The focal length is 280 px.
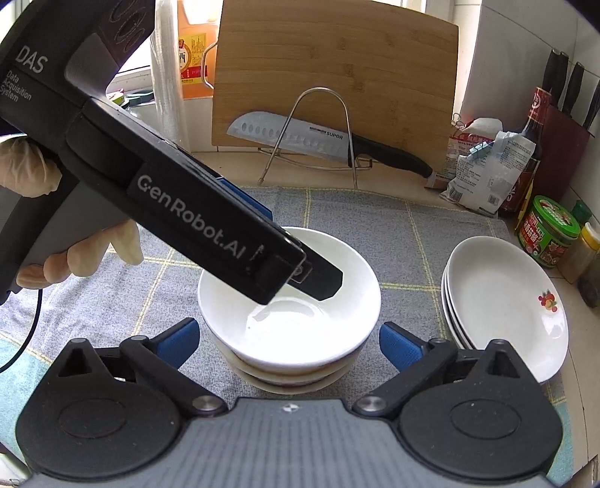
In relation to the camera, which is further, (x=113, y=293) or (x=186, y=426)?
(x=113, y=293)

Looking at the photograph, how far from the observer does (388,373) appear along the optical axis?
0.717ft

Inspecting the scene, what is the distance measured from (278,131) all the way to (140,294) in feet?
0.898

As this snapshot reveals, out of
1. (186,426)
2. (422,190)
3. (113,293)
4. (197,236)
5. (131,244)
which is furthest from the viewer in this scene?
(422,190)

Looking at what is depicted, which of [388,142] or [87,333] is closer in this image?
[87,333]

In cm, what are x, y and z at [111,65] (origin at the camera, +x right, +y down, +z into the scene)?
(-9.0, -9.7, 9.4)

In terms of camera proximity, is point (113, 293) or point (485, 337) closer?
point (485, 337)

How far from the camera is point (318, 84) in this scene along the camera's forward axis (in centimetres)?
32.9

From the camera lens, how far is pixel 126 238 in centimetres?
11.8

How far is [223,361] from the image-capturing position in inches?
8.78

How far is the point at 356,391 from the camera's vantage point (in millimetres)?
208

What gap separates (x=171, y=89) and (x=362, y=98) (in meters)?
0.283

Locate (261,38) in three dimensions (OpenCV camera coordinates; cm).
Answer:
(-4.0, -30.4, 29.9)

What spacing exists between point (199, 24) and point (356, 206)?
396 millimetres

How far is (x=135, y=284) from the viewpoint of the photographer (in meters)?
0.272

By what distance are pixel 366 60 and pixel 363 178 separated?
7.45 inches

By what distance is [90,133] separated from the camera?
0.178 feet

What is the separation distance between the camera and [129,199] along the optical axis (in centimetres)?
6.0

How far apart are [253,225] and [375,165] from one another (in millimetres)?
447

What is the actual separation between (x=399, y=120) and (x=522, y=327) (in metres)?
0.314

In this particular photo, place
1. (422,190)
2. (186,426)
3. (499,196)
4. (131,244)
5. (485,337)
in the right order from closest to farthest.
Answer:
1. (186,426)
2. (131,244)
3. (485,337)
4. (499,196)
5. (422,190)

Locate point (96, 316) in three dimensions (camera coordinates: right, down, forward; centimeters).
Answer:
(-20.4, 6.2, 23.8)

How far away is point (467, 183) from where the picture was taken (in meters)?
0.366
